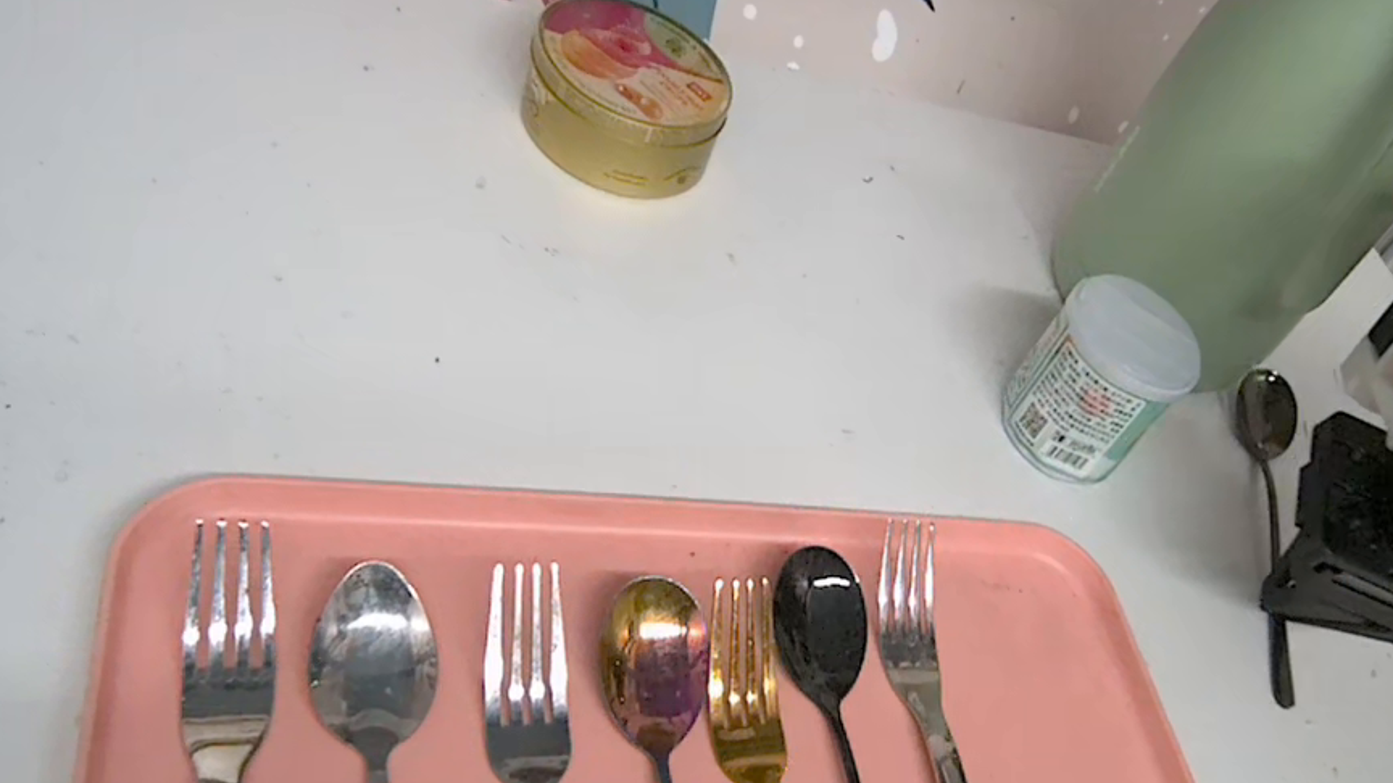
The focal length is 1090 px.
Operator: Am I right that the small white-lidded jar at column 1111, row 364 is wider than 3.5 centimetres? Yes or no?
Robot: Yes.
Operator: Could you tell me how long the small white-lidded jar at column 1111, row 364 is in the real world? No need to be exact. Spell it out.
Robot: Nine centimetres.
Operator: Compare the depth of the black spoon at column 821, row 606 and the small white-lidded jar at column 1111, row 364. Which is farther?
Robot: The small white-lidded jar.
